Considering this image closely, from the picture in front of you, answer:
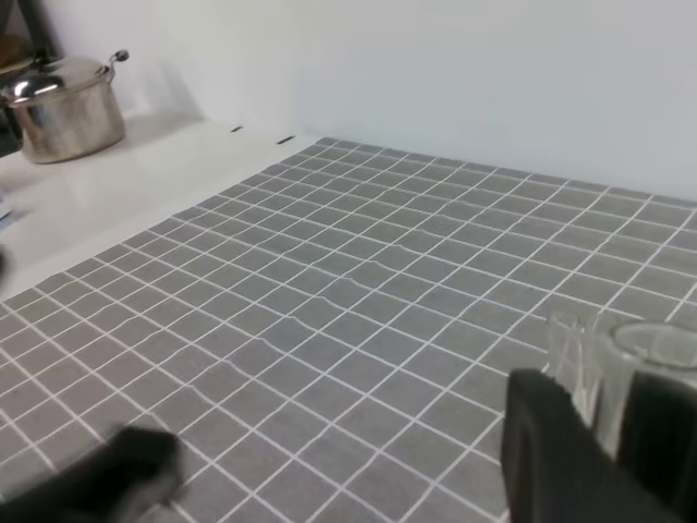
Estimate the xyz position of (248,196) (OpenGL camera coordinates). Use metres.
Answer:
(-0.116, 0.110, -0.875)

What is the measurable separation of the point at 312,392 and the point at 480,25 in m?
0.48

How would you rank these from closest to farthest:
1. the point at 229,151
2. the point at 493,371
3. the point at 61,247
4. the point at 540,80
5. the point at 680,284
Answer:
the point at 493,371, the point at 680,284, the point at 540,80, the point at 61,247, the point at 229,151

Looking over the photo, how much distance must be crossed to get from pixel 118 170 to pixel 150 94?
32.8cm

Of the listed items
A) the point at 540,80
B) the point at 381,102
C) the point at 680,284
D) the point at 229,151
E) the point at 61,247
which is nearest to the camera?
the point at 680,284

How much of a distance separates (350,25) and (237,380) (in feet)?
1.80

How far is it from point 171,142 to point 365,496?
867 mm

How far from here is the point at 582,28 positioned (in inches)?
26.53

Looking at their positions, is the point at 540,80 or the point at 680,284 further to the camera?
the point at 540,80

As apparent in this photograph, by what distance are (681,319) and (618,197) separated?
0.742 feet

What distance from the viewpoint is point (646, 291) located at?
562 millimetres

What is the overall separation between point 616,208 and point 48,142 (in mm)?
926

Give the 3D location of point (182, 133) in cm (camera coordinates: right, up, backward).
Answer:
(-27.3, 26.0, -117.6)

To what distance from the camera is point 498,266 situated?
62.8 cm

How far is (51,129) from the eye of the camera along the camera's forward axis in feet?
3.73

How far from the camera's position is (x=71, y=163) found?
1.12m

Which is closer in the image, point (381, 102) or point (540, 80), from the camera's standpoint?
point (540, 80)

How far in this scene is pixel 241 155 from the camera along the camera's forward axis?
3.390 feet

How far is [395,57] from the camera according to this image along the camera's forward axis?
85.3cm

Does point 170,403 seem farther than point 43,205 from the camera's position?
No

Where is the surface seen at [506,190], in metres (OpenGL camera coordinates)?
(0.197, 0.104, -0.769)

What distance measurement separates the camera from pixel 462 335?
0.55 m

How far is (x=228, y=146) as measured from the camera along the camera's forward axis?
1.08m
